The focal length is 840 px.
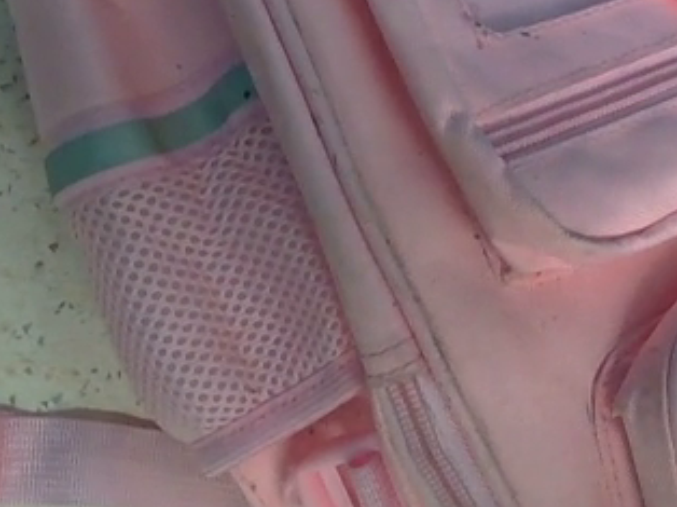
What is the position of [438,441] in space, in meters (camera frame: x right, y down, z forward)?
(0.021, 0.039, 0.173)

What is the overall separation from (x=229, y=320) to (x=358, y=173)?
4.5 cm

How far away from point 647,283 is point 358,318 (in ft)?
0.254

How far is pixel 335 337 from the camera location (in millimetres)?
182

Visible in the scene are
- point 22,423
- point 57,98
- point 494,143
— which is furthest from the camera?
point 22,423

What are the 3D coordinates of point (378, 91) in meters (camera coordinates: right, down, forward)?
(0.009, -0.035, 0.185)

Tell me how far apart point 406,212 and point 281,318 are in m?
0.038

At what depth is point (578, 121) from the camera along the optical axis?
0.187 m

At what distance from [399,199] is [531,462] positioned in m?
0.065

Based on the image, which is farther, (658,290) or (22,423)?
(22,423)

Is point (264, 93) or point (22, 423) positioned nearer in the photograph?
point (264, 93)

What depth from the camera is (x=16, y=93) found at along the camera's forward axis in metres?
0.253

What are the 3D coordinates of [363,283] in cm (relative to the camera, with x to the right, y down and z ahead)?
(0.5, 0.6, 17.2)

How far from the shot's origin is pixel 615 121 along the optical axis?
19.1 centimetres

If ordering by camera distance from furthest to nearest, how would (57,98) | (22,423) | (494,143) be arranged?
(22,423), (57,98), (494,143)

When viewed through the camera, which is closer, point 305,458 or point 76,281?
point 305,458

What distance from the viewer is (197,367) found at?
18.7 cm

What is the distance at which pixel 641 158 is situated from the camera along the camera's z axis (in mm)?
191

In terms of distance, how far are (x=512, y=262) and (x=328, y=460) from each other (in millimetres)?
63

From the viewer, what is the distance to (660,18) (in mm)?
208

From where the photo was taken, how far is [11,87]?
0.832ft

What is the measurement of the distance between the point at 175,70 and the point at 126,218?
3.9 cm

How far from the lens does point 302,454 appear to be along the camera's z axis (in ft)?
0.647
